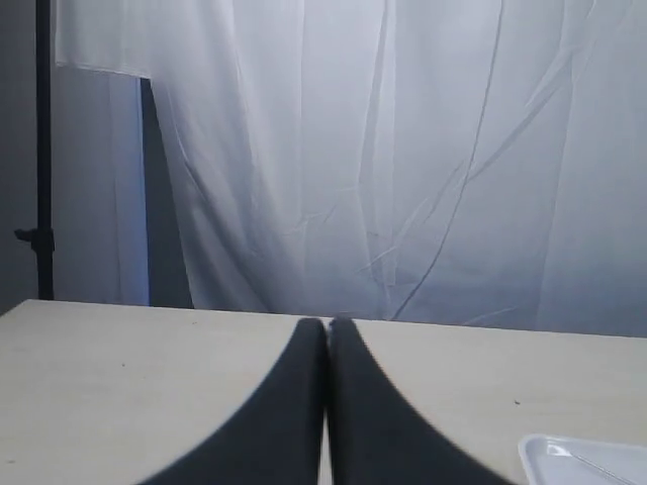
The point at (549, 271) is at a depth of 848 millimetres.
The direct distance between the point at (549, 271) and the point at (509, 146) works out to 229 millimetres.
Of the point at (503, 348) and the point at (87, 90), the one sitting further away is the point at (87, 90).
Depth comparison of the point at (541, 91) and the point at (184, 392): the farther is the point at (541, 91).
